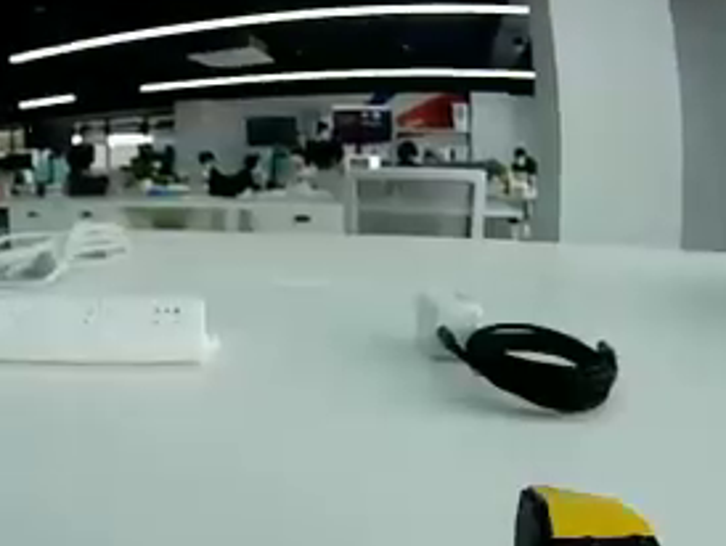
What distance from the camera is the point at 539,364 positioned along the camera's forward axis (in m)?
0.30

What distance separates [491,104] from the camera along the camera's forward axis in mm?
5322

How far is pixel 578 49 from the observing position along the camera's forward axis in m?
2.66

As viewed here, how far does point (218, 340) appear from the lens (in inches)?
16.48

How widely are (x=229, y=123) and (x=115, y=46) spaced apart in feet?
4.22

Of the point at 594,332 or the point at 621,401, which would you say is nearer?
the point at 621,401

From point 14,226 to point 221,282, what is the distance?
9.458 feet

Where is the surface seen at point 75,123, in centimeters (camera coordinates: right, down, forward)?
(-255.3, -138.9, 447.2)

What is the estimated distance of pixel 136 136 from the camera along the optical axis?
4.63 metres

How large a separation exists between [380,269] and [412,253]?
0.18m

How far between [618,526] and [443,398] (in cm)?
23.6

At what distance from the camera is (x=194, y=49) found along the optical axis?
4651 millimetres

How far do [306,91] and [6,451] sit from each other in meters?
5.45

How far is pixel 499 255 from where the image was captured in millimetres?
957

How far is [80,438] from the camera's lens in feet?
0.73

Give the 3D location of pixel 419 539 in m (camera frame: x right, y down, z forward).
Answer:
(0.024, 0.088, 0.175)

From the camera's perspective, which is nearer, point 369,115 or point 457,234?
point 457,234

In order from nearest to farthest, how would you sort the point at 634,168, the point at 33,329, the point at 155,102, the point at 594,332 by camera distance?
the point at 33,329 < the point at 594,332 < the point at 634,168 < the point at 155,102

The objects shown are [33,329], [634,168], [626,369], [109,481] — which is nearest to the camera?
[109,481]

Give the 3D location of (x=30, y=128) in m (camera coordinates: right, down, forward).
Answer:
(-2.995, -1.363, 4.372)

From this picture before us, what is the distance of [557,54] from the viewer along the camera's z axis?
2.68 meters

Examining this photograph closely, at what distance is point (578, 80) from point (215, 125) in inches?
130.68

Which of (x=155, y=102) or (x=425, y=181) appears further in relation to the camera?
(x=155, y=102)
